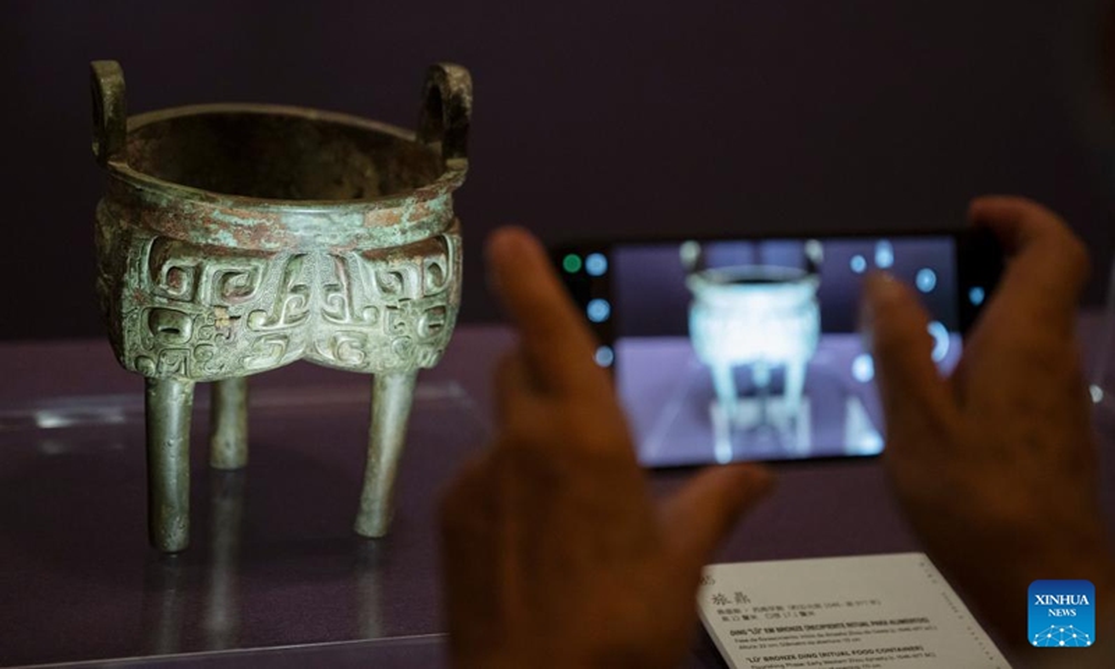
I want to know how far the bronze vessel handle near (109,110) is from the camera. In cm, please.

approx. 104.5 cm

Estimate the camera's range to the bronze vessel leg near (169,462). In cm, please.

approx. 104.9 cm

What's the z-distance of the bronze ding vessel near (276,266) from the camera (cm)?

approx. 101.2 cm

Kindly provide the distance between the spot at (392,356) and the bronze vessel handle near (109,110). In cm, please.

approx. 16.4 cm

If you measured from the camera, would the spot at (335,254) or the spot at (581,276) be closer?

the spot at (335,254)

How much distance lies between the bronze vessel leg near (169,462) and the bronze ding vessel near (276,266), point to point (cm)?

approx. 10.6 cm

